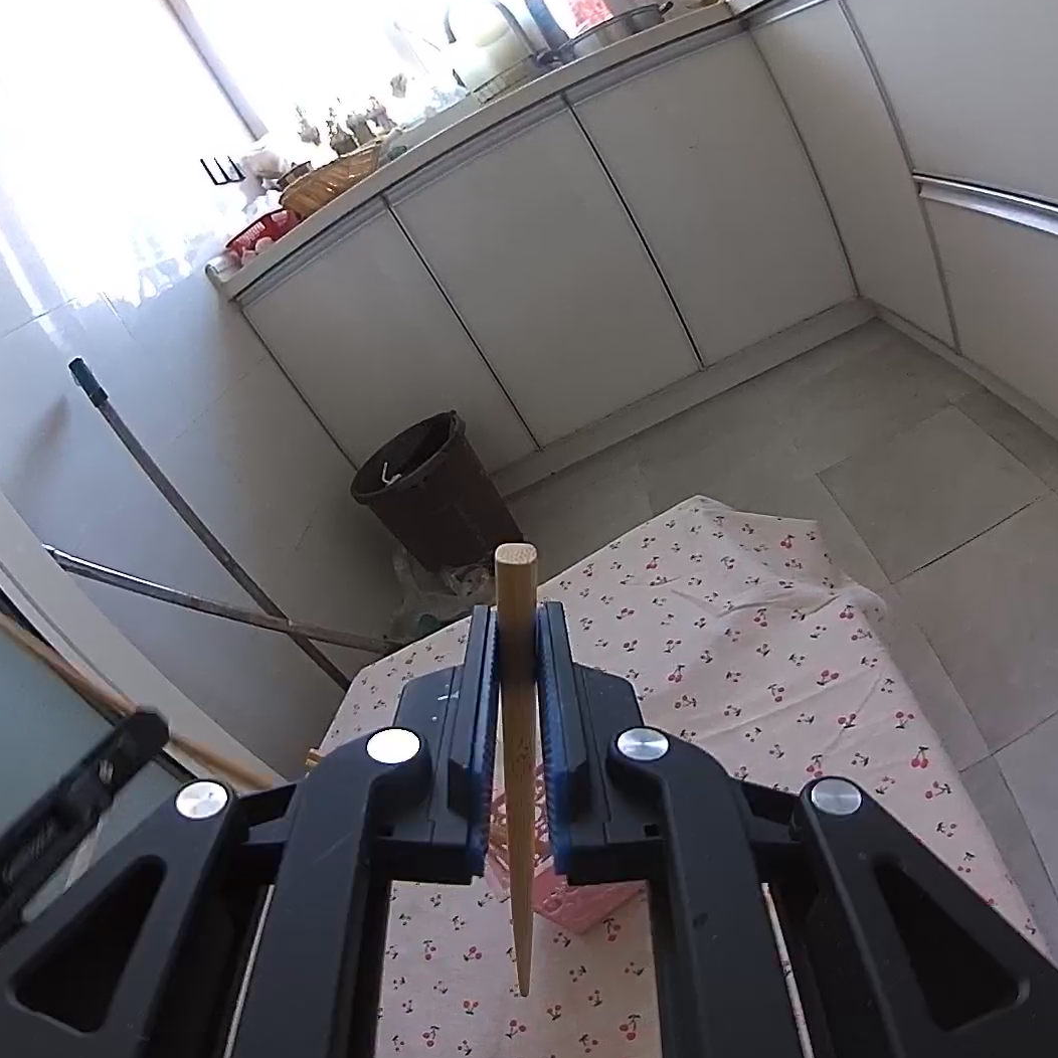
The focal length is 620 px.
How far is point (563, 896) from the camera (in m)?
0.322
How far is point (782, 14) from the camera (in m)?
0.762
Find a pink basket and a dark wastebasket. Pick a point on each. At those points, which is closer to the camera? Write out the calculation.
Pink basket: pixel (566, 905), depth ≈ 32.5 cm
Dark wastebasket: pixel (431, 492), depth ≈ 111.2 cm
Depths: 32.5 < 111.2
Answer: pink basket
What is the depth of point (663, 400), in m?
1.335
